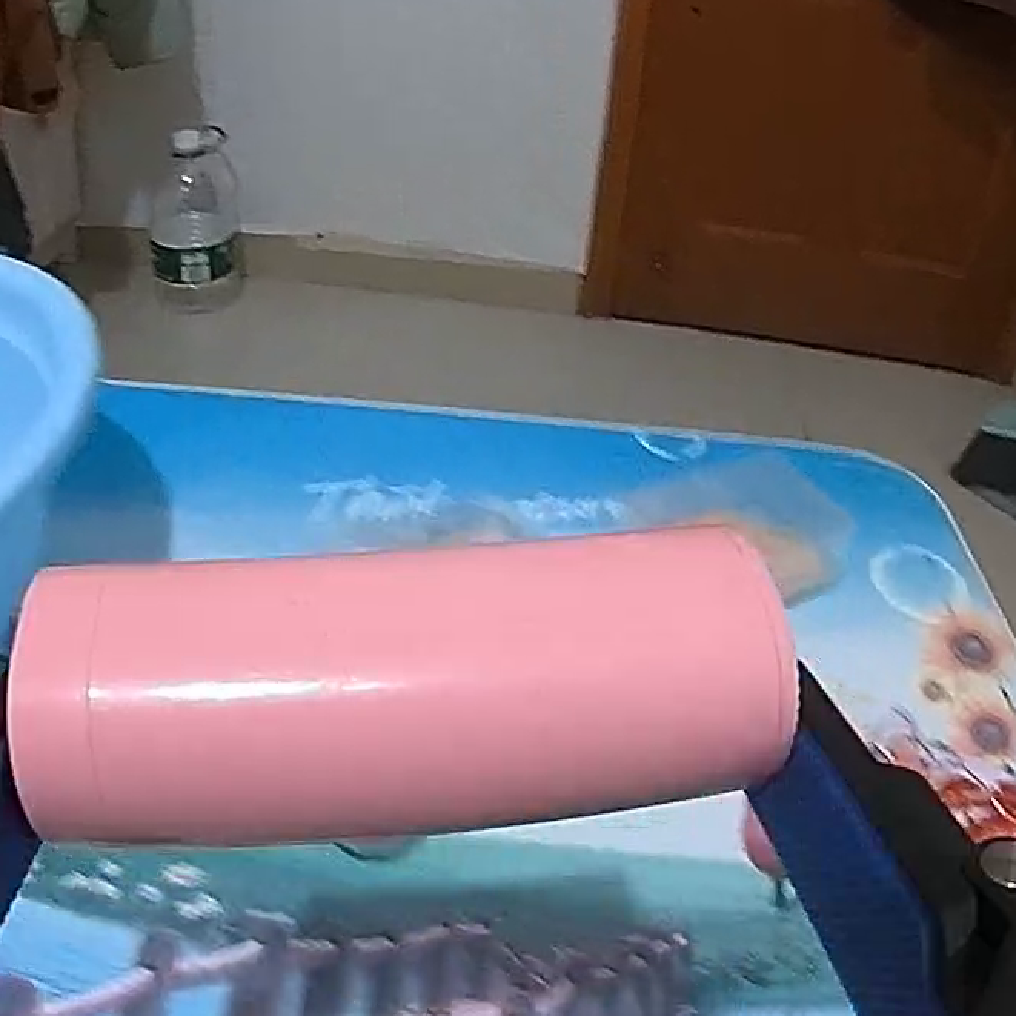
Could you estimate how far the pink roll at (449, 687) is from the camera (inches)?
Depth: 3.7in.
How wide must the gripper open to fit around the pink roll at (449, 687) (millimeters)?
31mm
